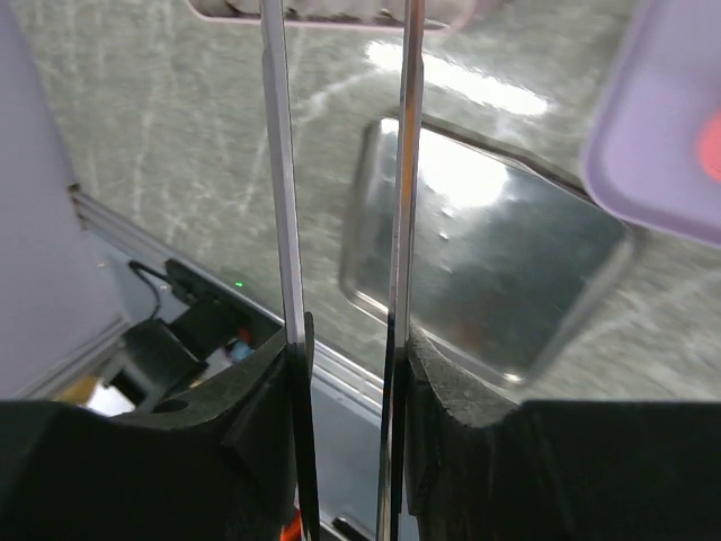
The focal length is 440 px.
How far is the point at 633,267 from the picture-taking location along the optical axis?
265 mm

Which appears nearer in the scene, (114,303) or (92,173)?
(92,173)

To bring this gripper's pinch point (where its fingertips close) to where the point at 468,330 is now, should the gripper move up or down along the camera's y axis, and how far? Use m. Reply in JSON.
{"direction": "down", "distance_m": 0.033}

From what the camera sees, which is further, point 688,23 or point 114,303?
point 114,303

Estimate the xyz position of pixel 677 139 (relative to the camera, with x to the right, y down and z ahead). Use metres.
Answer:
(0.152, -0.063, 0.215)

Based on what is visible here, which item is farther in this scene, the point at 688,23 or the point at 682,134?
the point at 682,134

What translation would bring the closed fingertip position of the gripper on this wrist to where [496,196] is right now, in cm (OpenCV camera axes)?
(8.8, -6.5, 13.8)

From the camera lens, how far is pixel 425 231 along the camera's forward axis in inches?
13.11

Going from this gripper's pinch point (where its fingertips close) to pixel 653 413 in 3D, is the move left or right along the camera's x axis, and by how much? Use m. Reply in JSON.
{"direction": "right", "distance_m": 0.027}

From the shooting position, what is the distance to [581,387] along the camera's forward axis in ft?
1.111

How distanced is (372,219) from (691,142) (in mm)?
211

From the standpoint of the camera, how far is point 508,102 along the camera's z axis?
0.251 m

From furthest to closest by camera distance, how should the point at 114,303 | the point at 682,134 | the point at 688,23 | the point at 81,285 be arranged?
1. the point at 114,303
2. the point at 81,285
3. the point at 682,134
4. the point at 688,23

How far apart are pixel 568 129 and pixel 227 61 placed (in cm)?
25.7

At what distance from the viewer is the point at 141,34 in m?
0.377

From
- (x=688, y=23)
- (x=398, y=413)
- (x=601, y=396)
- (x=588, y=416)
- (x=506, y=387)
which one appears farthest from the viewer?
(x=506, y=387)

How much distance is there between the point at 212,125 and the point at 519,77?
0.890 feet

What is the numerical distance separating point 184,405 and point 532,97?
23.9cm

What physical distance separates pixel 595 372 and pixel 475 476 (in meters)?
0.321

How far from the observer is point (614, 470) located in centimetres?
3.0

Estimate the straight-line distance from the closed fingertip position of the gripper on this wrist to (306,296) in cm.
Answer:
32.3

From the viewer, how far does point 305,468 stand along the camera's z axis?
0.116 meters

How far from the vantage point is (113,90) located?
0.443m

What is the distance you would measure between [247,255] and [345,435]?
28.5cm

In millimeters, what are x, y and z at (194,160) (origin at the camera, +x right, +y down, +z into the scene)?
(-173, -107, 437)

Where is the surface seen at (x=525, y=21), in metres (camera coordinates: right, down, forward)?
(0.080, -0.126, 0.225)

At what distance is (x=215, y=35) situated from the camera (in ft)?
1.099
